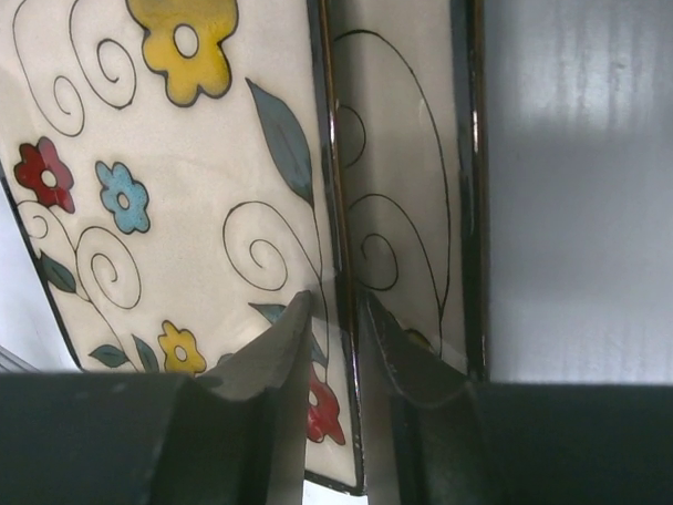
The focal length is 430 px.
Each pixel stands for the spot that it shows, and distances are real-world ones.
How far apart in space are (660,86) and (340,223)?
84 mm

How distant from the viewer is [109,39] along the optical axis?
0.159 meters

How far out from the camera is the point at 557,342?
116 mm

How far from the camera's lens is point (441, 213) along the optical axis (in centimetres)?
11.6

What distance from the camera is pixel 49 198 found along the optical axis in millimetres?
221

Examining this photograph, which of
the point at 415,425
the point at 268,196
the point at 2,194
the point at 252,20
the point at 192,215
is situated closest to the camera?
the point at 415,425

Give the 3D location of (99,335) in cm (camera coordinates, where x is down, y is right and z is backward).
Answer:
(4.8, -13.7, -24.8)

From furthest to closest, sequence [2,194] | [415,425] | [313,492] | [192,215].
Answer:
[2,194]
[313,492]
[192,215]
[415,425]

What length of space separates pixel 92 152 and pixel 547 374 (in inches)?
7.77

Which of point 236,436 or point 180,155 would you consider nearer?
point 236,436

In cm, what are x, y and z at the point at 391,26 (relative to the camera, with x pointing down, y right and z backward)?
(-5.5, 1.3, -10.5)

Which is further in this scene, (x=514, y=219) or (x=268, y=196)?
(x=268, y=196)

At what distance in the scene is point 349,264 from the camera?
0.140m

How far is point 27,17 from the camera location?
17.9 cm

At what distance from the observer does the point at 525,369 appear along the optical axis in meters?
0.123

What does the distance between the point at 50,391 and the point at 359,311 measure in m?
0.111

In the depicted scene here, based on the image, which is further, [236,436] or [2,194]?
[2,194]

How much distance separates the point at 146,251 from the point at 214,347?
2.09 inches

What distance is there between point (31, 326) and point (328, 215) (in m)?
0.478

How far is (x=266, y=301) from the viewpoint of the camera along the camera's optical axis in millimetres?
167

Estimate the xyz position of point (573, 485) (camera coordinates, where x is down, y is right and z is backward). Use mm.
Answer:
(16, 16, -28)

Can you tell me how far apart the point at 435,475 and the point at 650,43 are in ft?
0.317

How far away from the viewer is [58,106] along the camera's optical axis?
0.190 meters
